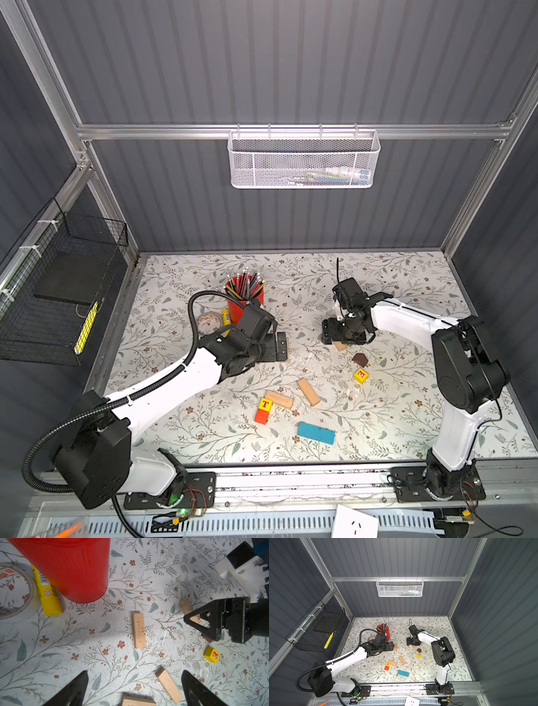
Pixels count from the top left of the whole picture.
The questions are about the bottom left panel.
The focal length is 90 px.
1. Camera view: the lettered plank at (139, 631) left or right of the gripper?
right
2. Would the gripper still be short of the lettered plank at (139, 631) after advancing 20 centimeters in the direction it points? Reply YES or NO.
NO.
